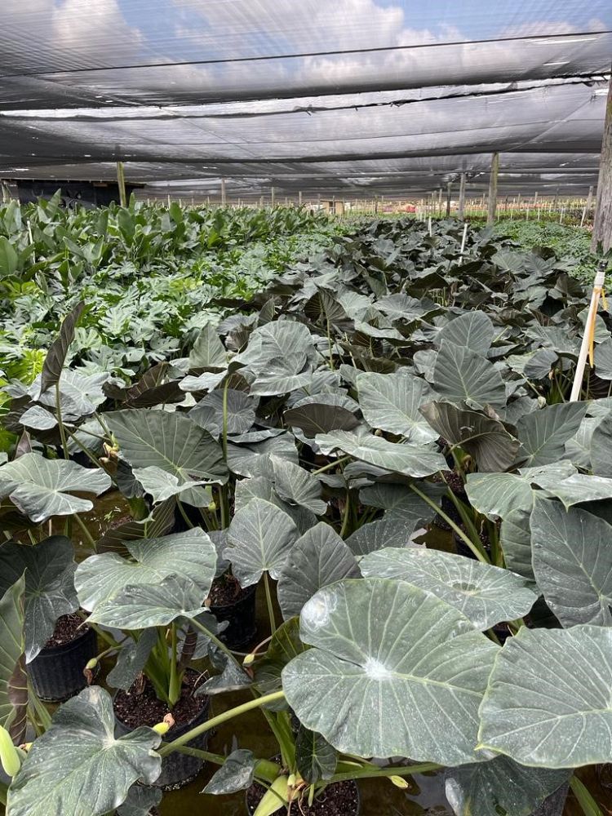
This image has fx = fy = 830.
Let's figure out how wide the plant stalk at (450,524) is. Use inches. The real width of the plant stalk at (450,524) is roughly 0.8 in.
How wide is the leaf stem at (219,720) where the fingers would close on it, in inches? The true width of the leaf stem at (219,720) is 0.9 in.
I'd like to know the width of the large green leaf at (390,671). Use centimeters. The width across the large green leaf at (390,671) works out to 42.0 cm.
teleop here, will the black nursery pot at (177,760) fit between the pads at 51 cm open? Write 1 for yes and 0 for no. 1
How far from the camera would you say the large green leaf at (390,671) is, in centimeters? In camera coordinates, the large green leaf at (390,671) has a depth of 181.3 cm.
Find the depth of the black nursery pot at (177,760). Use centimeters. Relative to the camera, the black nursery pot at (177,760) sits at a depth of 259.0 cm.
